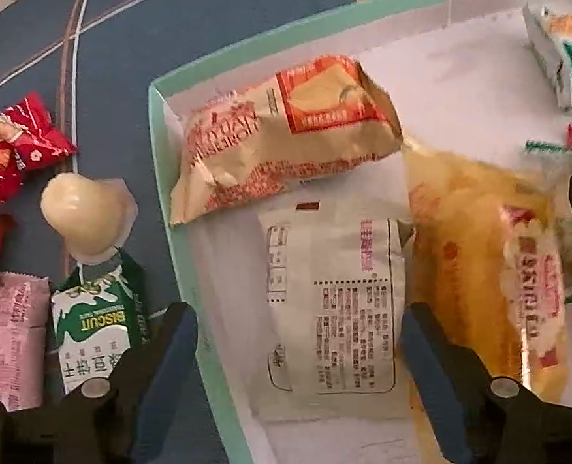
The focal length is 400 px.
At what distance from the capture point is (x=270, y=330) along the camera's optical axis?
15.9cm

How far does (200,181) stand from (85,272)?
0.301 ft

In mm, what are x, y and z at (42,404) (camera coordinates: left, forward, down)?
(120, 159, 87)

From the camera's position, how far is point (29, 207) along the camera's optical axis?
21.0 cm

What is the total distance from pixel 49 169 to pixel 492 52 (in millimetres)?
266

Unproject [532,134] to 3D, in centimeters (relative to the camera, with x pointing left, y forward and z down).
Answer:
(-11.8, 16.2, -4.5)

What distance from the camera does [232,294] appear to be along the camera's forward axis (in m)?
0.17

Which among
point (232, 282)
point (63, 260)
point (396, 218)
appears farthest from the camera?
point (63, 260)

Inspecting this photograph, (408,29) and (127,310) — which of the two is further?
(408,29)

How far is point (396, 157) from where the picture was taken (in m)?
0.17

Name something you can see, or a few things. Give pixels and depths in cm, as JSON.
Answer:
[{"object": "cream sweet", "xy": [83, 209], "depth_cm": 16.8}, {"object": "red packet", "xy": [5, 150], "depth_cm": 18.8}, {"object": "green biscuit packet", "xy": [96, 326], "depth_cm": 15.0}, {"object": "pink packet", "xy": [12, 346], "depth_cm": 15.3}, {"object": "beige-and-orange packet", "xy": [286, 130], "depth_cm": 14.4}, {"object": "white printed packet", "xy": [332, 313], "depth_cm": 13.9}]

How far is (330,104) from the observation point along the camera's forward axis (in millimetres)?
140

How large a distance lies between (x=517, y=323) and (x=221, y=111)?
0.13m

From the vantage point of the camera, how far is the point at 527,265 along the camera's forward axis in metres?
0.10

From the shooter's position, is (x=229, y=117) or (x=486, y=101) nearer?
(x=229, y=117)

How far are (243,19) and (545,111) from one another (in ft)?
0.59

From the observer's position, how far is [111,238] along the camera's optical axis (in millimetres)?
186

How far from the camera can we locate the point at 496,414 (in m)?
0.07
